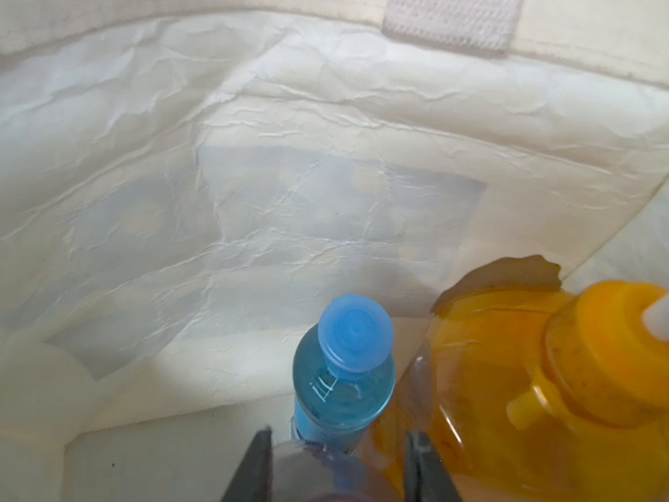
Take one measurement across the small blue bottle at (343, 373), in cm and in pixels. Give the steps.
Actual size ≈ 5.1 cm
Edge pixels: (292, 373), (395, 373)
Size in pixels = 395 - 292 = 103 px
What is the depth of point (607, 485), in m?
0.12
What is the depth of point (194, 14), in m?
0.13
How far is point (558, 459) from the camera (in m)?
0.13
